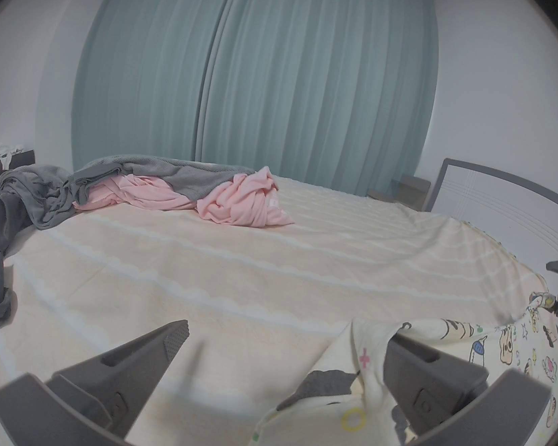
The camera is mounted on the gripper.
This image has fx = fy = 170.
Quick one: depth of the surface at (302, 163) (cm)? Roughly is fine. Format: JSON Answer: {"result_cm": 123}
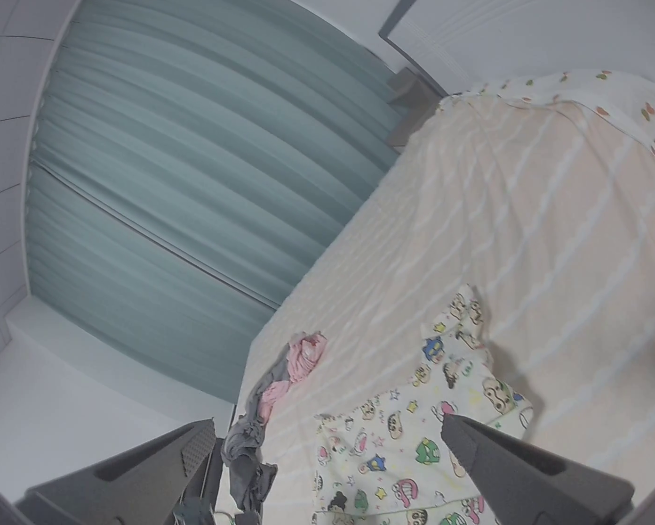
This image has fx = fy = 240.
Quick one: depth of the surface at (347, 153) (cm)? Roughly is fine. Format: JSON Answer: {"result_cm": 142}
